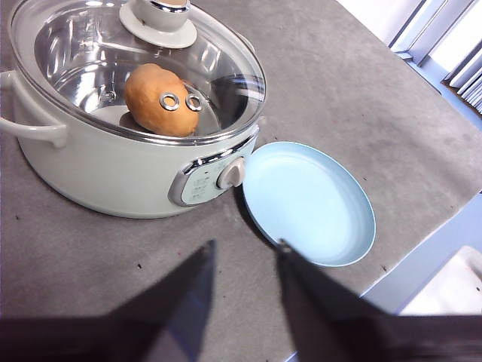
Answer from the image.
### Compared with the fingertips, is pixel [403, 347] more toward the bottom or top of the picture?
Pixel [403, 347] is nearer the bottom of the picture than the fingertips.

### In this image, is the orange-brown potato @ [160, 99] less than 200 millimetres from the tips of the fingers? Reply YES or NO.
NO.

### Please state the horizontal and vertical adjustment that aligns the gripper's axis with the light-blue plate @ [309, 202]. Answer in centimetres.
The gripper should go 8.9 centimetres right and 12.4 centimetres down.

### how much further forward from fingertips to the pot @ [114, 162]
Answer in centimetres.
15.7 centimetres or so.

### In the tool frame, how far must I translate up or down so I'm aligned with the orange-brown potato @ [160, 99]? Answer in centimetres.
The gripper should go 2.7 centimetres up.

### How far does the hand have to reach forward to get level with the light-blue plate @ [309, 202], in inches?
Approx. 12.7 inches.

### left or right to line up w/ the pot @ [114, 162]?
Left.

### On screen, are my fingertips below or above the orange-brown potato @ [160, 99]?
The fingertips appear below the orange-brown potato @ [160, 99] in the 2D image.

